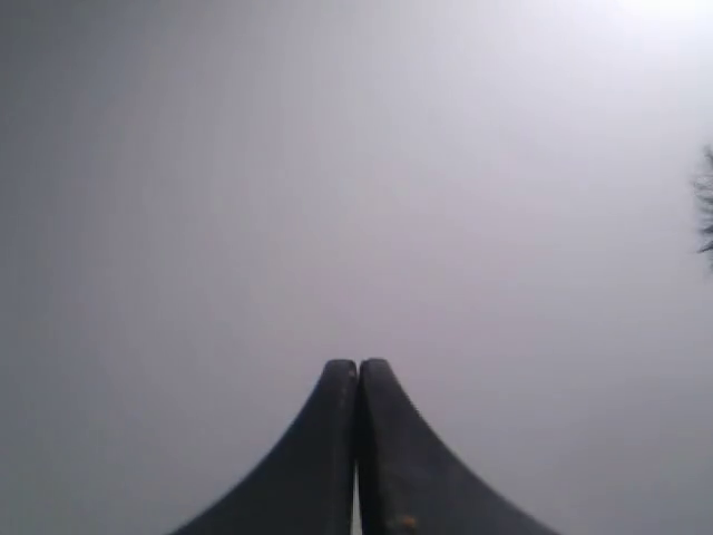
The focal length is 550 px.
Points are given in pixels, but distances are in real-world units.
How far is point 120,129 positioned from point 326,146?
0.751 ft

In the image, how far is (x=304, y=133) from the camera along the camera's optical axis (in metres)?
0.611

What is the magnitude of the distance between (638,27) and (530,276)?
0.973 feet

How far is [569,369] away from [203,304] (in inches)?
15.99

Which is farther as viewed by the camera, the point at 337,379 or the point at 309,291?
the point at 309,291

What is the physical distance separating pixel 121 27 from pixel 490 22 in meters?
0.408

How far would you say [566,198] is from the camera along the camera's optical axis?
60.4 centimetres

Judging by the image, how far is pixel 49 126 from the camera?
61.4 centimetres

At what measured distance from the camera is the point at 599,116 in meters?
0.604

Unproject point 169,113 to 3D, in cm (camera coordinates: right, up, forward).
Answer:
(-20.5, 14.7, 61.3)

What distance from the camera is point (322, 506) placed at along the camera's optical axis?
0.066 metres

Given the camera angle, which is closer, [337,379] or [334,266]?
[337,379]

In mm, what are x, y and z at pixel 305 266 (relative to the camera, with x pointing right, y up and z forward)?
(-54, -23, 605)

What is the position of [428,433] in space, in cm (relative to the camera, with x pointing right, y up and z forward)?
(1.2, -2.9, 8.6)

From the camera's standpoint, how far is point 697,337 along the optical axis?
601mm

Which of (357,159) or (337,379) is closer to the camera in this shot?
(337,379)

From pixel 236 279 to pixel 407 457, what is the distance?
0.544m

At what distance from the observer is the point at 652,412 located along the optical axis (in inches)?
23.59

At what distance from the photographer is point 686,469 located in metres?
0.595

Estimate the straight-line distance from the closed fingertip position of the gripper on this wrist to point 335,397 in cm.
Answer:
2.5

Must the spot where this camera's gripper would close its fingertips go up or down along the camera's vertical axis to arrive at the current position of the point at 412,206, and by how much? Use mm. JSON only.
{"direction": "up", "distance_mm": 77}

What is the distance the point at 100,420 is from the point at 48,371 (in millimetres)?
78

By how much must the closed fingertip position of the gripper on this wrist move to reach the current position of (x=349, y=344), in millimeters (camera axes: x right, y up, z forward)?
(-7, -75, 481)

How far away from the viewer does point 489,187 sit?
605mm

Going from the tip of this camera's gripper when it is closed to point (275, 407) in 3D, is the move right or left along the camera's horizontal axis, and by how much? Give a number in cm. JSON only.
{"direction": "left", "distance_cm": 8.7}
